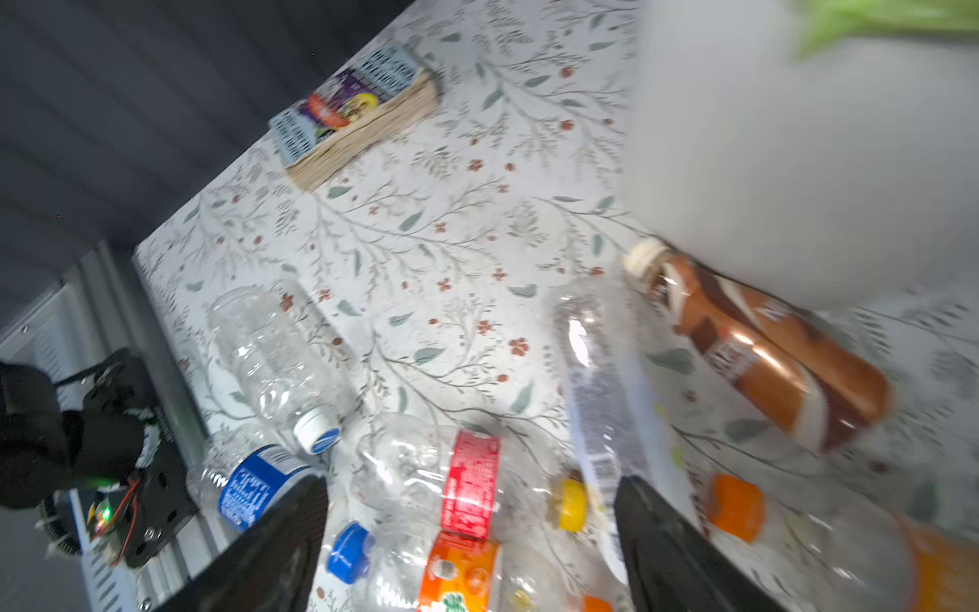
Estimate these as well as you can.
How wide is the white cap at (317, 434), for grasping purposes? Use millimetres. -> 32 millimetres wide.
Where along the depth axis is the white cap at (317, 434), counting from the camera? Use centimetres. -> About 26.9 centimetres.
